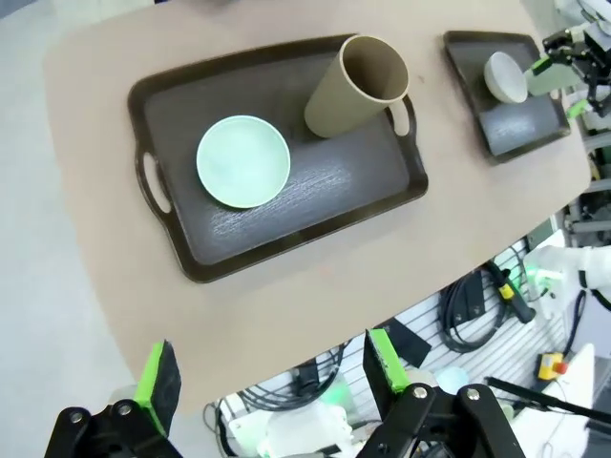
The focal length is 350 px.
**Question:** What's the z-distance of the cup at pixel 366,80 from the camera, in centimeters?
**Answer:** 42.2 cm

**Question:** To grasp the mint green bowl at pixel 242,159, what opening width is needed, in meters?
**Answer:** 0.117 m

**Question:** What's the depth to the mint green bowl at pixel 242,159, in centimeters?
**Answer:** 43.2 cm

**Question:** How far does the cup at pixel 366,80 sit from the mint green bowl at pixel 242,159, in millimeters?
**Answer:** 194 mm

